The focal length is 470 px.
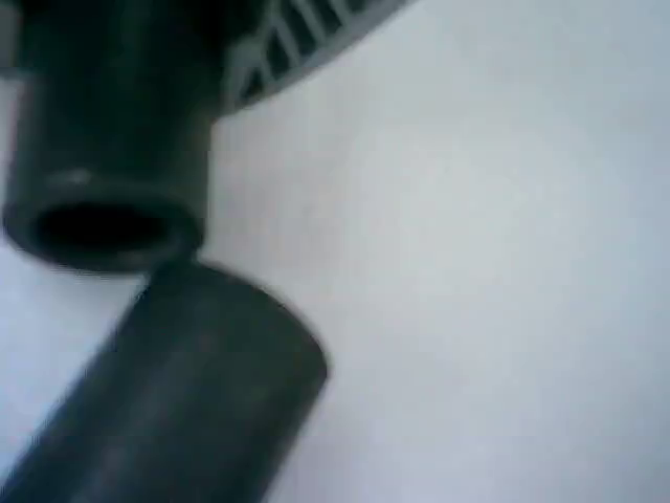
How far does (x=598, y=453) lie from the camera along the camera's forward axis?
0.152 metres

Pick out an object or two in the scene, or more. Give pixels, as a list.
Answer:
- black sleeve [105,157]
